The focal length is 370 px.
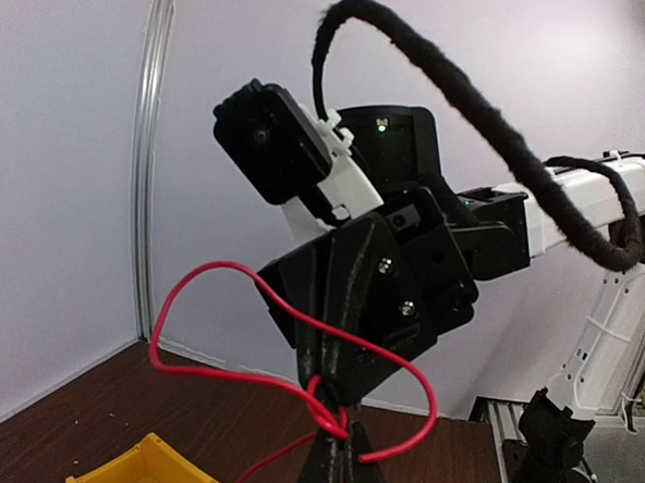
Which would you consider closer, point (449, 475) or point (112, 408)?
point (449, 475)

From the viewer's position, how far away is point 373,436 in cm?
49.3

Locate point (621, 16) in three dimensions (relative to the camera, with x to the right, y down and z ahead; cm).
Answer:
(51.4, -39.8, 40.6)

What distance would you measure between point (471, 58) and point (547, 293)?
403 millimetres

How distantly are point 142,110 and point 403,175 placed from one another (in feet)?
2.089

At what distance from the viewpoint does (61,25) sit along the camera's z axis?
425 millimetres

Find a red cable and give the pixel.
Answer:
(319,417)

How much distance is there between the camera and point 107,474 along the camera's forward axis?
1.028ft

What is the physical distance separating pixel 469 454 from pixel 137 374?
571 millimetres

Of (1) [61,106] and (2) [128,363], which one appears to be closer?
(1) [61,106]

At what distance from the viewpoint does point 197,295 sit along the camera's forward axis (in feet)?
2.311

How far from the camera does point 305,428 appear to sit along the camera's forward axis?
0.507 m

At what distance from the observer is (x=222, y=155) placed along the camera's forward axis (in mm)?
642

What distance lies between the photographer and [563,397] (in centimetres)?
32.4

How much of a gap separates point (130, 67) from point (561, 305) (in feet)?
2.984

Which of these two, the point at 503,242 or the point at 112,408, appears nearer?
the point at 503,242

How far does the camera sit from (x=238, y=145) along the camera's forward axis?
0.150 m

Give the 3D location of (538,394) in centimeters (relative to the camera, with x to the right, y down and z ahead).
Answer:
(26.3, 18.7, 36.8)
